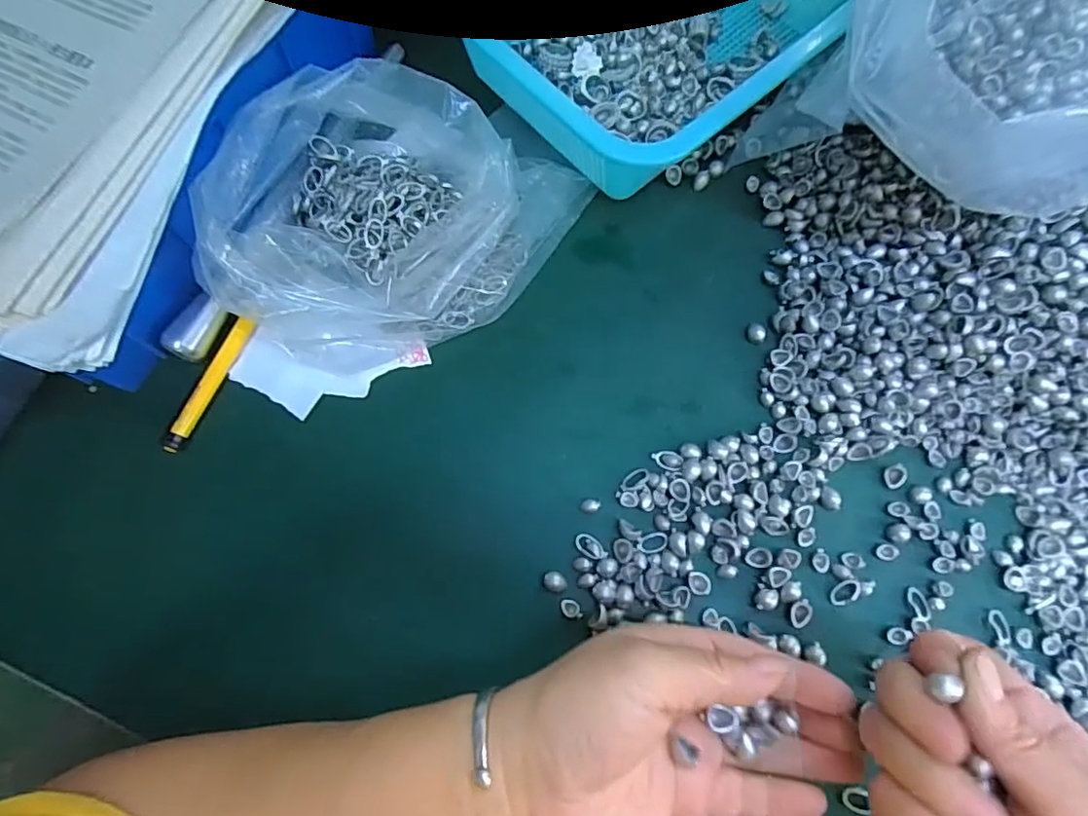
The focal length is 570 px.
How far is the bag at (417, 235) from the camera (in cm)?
29.8
